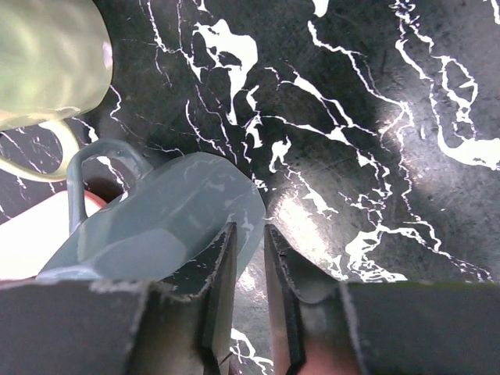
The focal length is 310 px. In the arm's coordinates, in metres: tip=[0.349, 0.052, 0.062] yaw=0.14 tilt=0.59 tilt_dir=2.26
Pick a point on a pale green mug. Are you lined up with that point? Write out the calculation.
Pale green mug: at (56, 55)
Going straight down, the gripper lands at: (276, 193)
Error right in the image ≈ -0.106 m
Error up in the image ≈ 0.082 m
Image right, in the arm's axes = (cos(yaw), sin(yaw)) = (cos(0.14), sin(0.14)) = (0.990, 0.140)
Image up, in the arm's axes = (-sin(yaw), cos(yaw)) = (-0.140, 0.990)
Move = error right × image right + error up × image up = -0.106 × (0.990, 0.140) + 0.082 × (-0.140, 0.990) = (-0.116, 0.066) m
Goal = tip + move = (0.349, 0.052) + (-0.116, 0.066) = (0.233, 0.118) m
Length of the move = √((-0.116)² + 0.066²) = 0.133 m
Lined up (within 0.02 m)? 0.133 ≥ 0.02, so no
